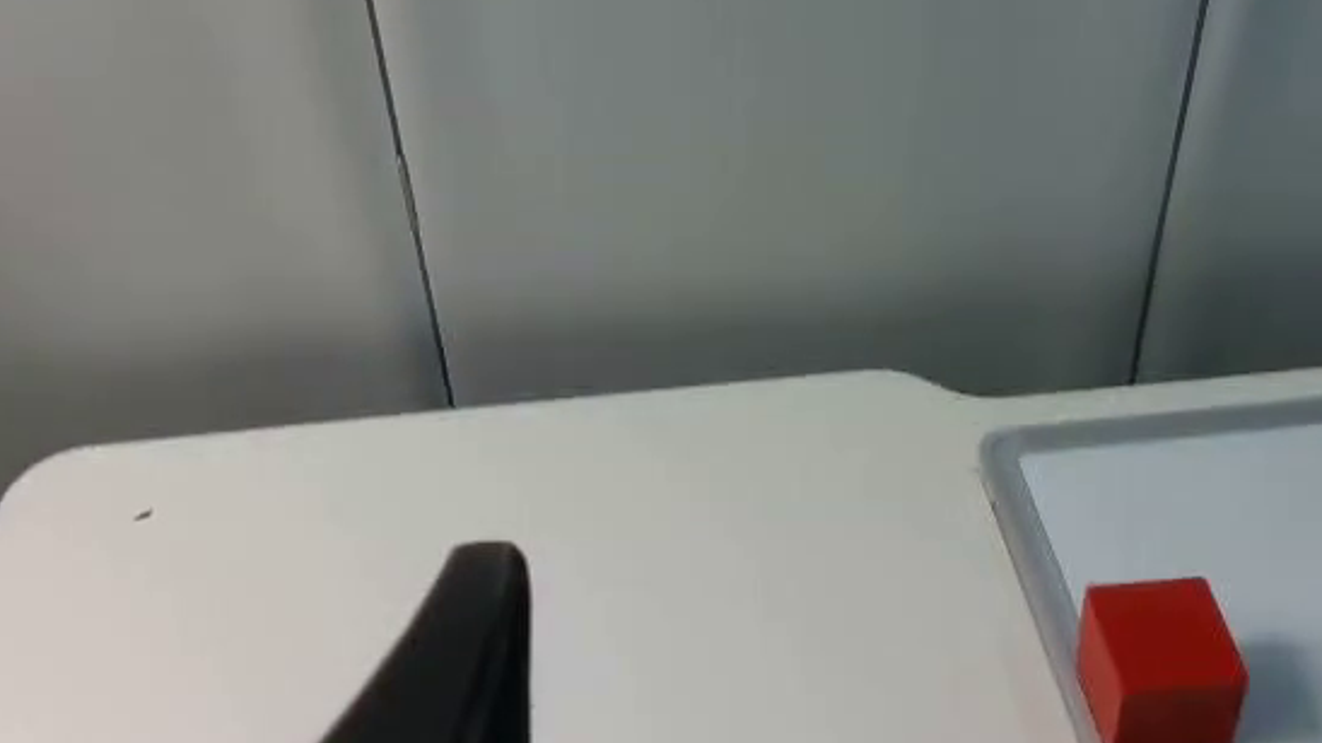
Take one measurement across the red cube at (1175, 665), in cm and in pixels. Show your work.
True size ≈ 6.4 cm
Opposite edges: (1079, 675), (1240, 659)
Size in the image = sqrt((1240 - 1079)^2 + (675 - 659)^2) = 162 px
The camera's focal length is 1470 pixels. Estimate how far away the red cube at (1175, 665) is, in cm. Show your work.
Distance = focal length * true size / size in the image = 1470 * 6.4 / 162 = 58.1 cm
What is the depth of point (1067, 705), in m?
0.624
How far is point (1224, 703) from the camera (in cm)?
57.3
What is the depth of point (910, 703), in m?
0.631
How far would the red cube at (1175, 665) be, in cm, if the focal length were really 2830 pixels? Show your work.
Distance = focal length * true size / size in the image = 2830 * 6.4 / 162 = 111.8 cm
